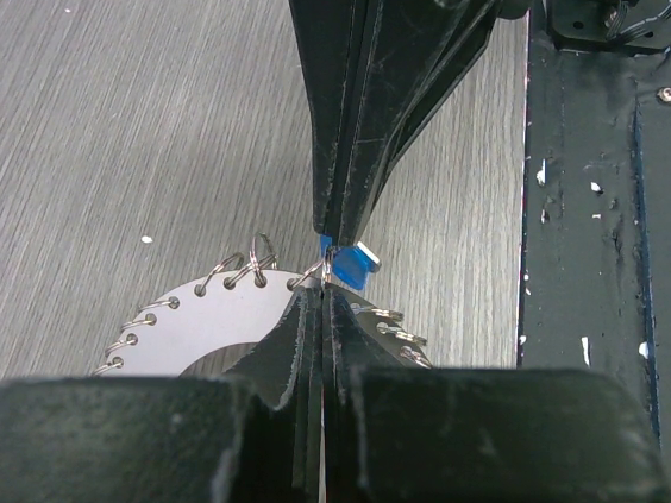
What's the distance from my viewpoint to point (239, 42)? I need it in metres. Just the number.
0.283
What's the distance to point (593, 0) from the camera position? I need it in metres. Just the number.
0.283
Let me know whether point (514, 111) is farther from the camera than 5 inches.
Yes
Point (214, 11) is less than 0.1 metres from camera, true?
No
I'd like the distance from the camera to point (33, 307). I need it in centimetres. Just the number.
22.7
